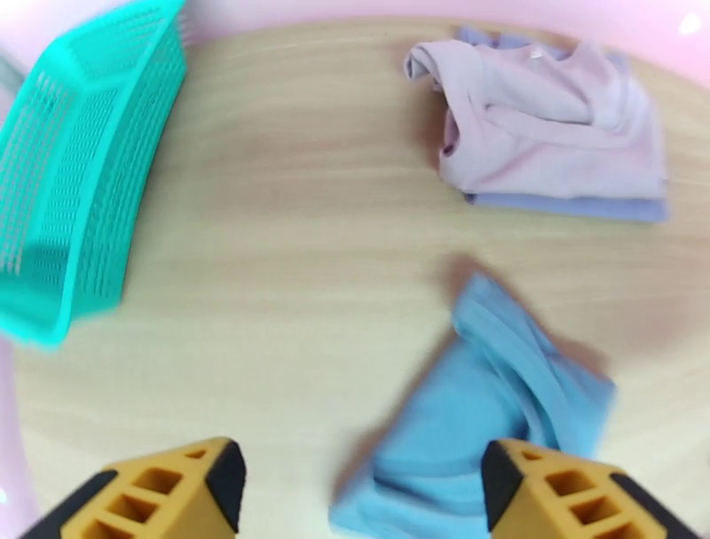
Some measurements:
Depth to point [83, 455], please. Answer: 27.4 cm
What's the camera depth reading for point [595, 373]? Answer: 26.8 cm
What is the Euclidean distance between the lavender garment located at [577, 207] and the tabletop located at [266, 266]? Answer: 26.6 cm
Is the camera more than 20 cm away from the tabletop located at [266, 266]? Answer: yes
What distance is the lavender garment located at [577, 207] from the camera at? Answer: 27.2 cm
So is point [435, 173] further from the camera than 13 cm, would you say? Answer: yes
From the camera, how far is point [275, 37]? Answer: 33.9 cm
